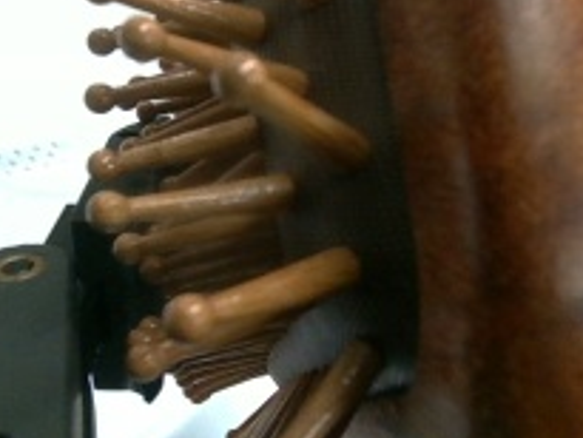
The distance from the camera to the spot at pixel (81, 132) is 35 centimetres.
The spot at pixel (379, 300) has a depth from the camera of 7 centimetres.
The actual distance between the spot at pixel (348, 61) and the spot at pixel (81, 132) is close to 31 centimetres.
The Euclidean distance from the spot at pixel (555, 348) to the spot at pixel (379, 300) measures 2 centimetres.
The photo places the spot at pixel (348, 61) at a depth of 7 centimetres.
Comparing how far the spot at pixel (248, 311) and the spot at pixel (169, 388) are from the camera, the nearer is the spot at pixel (248, 311).
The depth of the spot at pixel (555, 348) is 5 centimetres.
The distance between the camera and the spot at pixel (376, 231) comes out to 7 centimetres.
